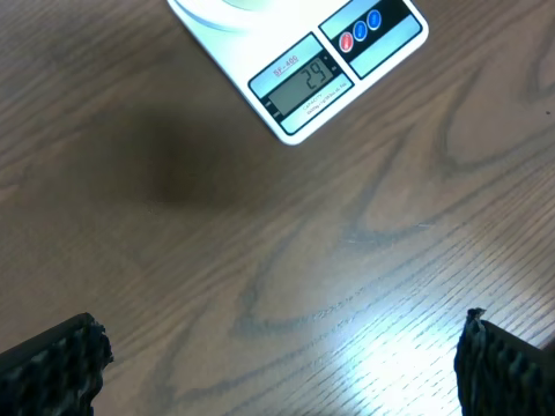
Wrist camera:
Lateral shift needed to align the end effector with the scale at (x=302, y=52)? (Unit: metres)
0.015 m right
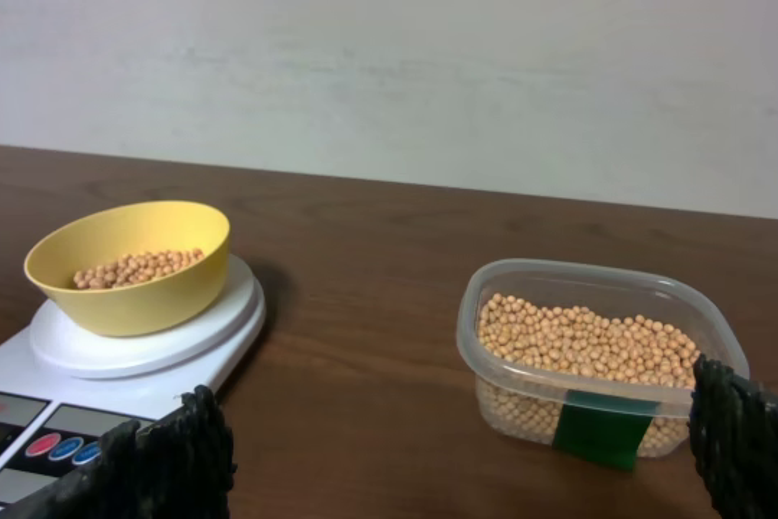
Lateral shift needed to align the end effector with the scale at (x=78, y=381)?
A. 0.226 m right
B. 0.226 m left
B
